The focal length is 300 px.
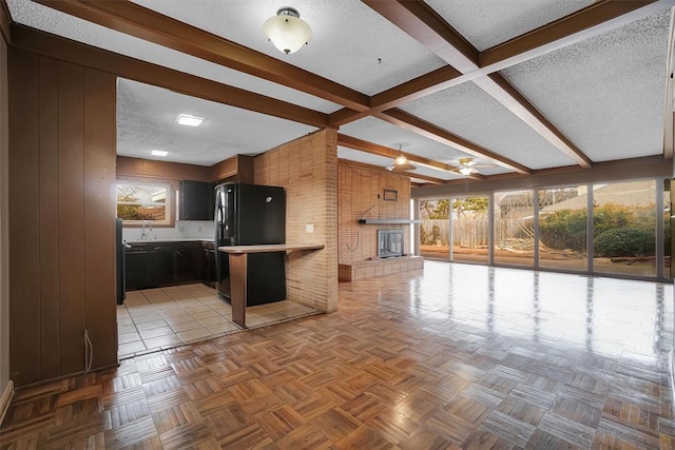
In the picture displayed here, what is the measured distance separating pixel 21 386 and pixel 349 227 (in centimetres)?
553

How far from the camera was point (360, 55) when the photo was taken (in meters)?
2.56

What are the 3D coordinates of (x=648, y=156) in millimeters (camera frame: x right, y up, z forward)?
(6369, 1406, 6227)

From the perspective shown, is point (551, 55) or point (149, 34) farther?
point (551, 55)

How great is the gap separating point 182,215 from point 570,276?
28.1 feet

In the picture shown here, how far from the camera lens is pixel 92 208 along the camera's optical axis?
7.86ft

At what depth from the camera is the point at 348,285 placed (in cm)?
603

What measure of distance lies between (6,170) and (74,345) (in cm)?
134

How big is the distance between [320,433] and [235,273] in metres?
2.23

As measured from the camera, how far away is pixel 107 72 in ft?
8.09

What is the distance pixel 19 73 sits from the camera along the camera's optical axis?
6.99ft

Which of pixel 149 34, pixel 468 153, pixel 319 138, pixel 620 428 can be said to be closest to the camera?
pixel 620 428

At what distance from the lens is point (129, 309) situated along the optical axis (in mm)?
4160

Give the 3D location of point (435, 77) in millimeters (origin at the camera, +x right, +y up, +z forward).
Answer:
(919, 1391, 2861)

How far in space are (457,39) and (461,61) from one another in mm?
220

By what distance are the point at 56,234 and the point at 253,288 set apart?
248 centimetres

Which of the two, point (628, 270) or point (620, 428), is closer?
point (620, 428)

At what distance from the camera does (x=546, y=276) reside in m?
6.87

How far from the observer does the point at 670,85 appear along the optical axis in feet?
9.68

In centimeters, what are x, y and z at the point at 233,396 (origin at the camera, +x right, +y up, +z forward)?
(-70, -116, 205)

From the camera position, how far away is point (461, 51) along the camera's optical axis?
235 cm

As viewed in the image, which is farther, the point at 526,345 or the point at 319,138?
the point at 319,138

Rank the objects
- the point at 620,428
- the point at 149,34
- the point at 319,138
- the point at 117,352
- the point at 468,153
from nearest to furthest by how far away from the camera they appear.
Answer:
the point at 620,428
the point at 149,34
the point at 117,352
the point at 319,138
the point at 468,153
